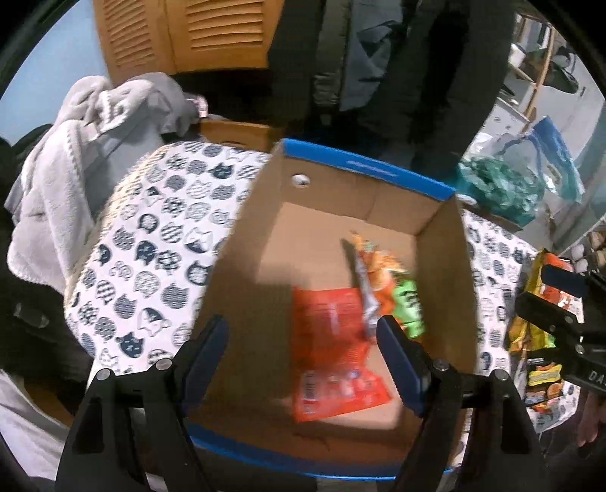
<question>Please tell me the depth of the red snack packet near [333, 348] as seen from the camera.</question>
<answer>Close to 0.22 meters.</answer>
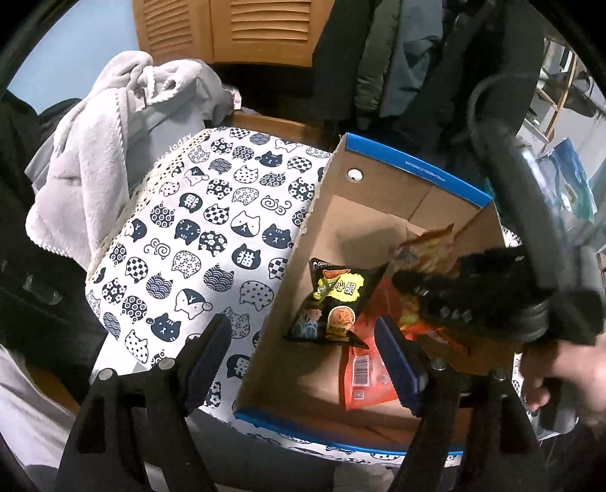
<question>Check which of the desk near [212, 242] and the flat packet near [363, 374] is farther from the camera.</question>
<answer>The farther one is the desk.</answer>
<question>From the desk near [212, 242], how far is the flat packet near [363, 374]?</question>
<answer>Best guess: 0.25 meters.</answer>
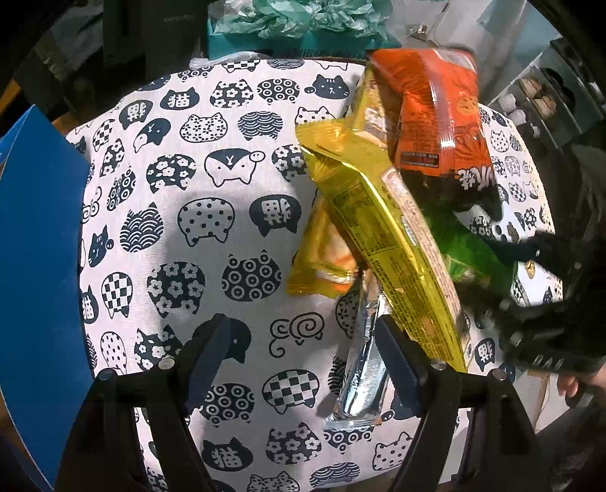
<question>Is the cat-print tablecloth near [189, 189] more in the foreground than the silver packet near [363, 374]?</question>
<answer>nope</answer>
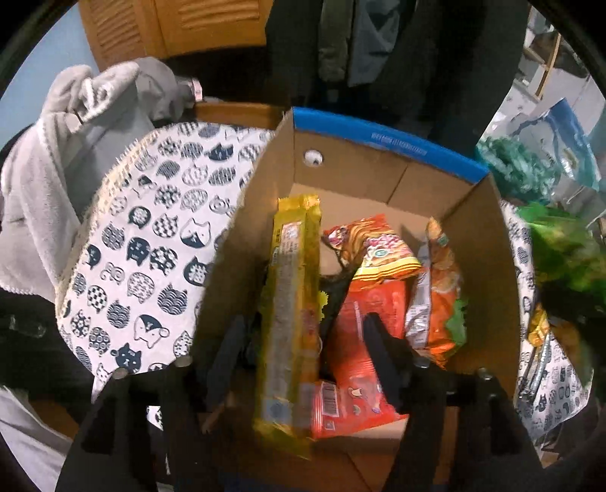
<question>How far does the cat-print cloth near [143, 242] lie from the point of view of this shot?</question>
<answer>Roughly 0.25 meters.</answer>
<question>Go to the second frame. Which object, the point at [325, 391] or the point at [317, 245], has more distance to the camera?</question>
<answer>The point at [317, 245] is more distant.</answer>
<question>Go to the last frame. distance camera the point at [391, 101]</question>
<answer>0.43 meters.</answer>
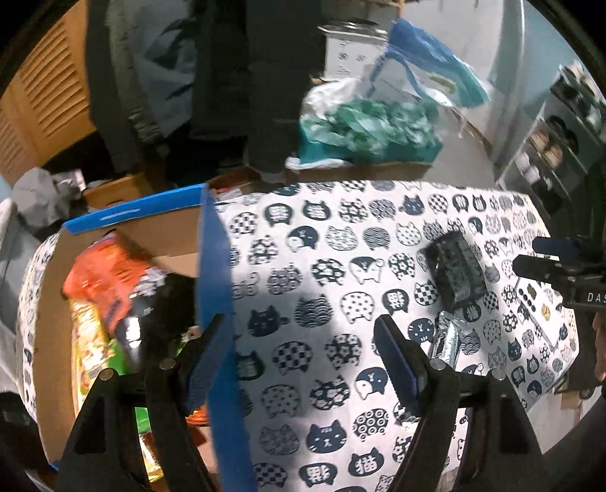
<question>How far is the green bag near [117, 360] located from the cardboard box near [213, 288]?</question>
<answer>Somewhere around 0.11 meters.</answer>
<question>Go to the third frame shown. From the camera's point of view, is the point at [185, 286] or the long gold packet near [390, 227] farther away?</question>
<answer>The point at [185, 286] is the more distant one.</answer>
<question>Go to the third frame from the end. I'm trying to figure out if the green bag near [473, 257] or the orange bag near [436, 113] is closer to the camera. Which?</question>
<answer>The orange bag is in front.</answer>
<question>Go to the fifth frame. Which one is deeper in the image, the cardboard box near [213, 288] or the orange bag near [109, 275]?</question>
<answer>The cardboard box is deeper.</answer>
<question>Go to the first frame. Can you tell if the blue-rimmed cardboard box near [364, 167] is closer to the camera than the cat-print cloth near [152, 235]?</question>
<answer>yep</answer>
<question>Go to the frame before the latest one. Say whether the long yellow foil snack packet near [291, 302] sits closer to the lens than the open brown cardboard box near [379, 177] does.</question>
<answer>yep</answer>
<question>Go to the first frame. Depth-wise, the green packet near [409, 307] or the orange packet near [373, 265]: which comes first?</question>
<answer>Looks like the green packet.</answer>
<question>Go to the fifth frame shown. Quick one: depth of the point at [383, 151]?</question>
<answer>The camera is 0.37 meters from the point at [383, 151].</answer>
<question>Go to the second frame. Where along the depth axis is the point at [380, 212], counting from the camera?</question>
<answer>Roughly 0.34 meters.</answer>
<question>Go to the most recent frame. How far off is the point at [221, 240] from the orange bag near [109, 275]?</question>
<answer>Straight line: 0.12 meters.</answer>
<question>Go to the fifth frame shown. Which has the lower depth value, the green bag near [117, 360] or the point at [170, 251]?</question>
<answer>The green bag near [117, 360] is the nearer one.</answer>
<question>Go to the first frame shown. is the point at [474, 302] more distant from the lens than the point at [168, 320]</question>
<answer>nope</answer>
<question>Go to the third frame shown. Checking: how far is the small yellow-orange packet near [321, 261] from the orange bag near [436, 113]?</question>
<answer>I'd say 0.12 meters.</answer>
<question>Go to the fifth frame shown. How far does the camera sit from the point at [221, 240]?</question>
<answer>That's 0.23 meters.</answer>
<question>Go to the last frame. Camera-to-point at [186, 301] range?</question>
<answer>Estimated at 0.16 meters.</answer>
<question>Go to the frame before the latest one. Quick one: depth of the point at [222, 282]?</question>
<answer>Its depth is about 0.13 meters.</answer>
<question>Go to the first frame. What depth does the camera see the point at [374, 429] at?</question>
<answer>Estimated at 0.20 meters.</answer>
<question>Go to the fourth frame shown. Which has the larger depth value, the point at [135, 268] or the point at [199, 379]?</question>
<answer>The point at [135, 268], by depth.</answer>
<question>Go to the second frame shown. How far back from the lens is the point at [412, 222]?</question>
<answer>Around 0.33 meters.</answer>
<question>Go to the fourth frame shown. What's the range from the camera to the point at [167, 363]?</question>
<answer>About 0.20 meters.</answer>
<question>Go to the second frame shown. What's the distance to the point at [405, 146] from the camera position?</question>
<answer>0.54 meters from the camera.</answer>
